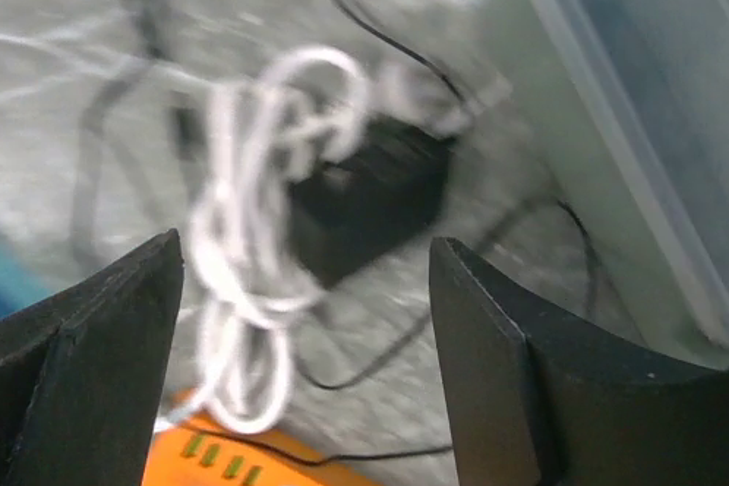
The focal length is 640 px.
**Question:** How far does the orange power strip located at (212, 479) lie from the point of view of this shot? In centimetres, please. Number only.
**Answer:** 29.5

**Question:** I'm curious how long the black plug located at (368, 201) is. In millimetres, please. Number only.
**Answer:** 84

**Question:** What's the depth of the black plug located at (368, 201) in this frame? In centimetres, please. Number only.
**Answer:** 26.1

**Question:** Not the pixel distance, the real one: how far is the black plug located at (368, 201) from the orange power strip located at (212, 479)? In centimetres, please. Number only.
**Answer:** 15.3

